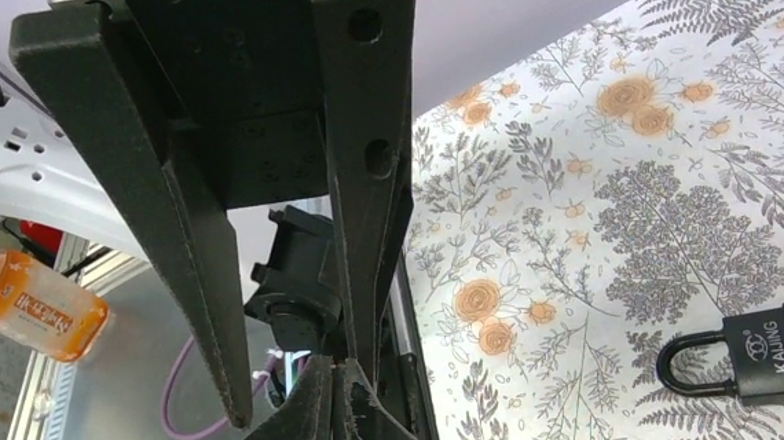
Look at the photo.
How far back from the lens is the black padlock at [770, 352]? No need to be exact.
329 millimetres
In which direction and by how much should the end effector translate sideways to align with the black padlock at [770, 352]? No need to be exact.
242 millimetres right
